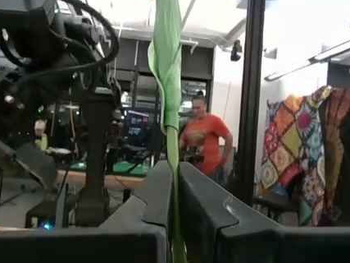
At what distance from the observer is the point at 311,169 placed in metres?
2.688

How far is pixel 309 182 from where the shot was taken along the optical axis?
2696mm

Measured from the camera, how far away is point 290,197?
2971mm

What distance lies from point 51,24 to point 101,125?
1.122 ft

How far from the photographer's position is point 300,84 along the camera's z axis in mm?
4269

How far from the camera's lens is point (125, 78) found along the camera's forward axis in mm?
4973

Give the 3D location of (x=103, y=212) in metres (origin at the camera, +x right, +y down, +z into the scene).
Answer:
(-0.164, 0.185, 0.596)

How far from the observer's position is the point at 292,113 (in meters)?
3.098

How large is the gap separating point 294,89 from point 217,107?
1408 millimetres

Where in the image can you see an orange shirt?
(205, 143)

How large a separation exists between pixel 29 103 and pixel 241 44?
16.552ft

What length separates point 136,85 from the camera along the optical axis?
199.14 inches

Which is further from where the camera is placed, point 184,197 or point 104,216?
point 104,216

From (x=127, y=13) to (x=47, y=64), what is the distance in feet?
13.990

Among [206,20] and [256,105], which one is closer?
[256,105]

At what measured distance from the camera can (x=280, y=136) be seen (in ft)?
10.750

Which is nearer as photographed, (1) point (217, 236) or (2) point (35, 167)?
(1) point (217, 236)

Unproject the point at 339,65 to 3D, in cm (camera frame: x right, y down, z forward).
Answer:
(312.1, -126.0, 531.9)
